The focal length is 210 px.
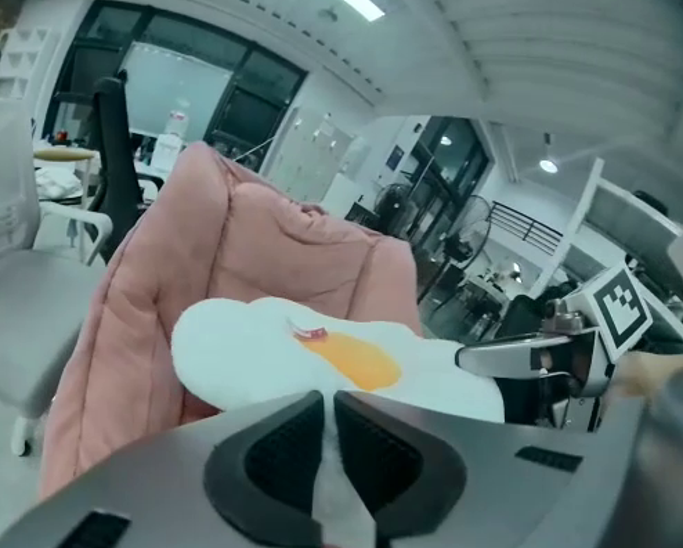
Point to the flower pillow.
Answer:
(292, 349)

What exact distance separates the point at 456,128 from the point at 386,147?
2.624 metres

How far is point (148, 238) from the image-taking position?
0.230 meters

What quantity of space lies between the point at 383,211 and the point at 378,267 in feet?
12.877

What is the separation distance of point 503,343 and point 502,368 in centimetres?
1.9

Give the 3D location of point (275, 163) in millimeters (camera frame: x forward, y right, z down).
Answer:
(2521, -842, -1466)

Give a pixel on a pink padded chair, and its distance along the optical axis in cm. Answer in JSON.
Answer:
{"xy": [241, 240], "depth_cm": 39.0}

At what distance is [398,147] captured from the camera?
12.166 feet

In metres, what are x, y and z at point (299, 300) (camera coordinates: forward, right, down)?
(0.484, -0.100, 0.064)

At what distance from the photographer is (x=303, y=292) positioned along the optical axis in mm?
479

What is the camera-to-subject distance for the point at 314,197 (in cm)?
302.5

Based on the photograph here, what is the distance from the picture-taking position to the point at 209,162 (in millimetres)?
333

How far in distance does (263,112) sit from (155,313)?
3.559 metres

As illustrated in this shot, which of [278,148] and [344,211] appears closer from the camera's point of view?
[278,148]

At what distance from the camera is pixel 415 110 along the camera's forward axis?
258.6 centimetres

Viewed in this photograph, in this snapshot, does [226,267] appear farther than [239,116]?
No

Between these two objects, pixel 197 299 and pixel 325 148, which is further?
pixel 325 148

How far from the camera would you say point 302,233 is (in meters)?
0.444

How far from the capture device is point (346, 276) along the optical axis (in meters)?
0.520
